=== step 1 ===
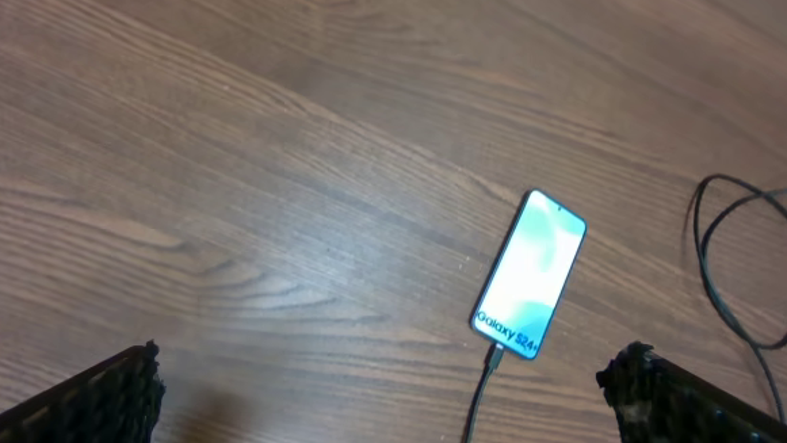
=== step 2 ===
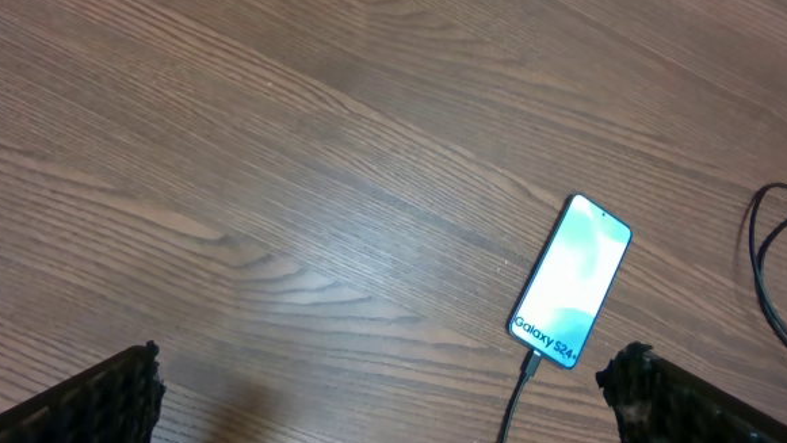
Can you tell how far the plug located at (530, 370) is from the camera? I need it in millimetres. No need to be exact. 400
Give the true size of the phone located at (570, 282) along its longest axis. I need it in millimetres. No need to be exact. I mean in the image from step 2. 157
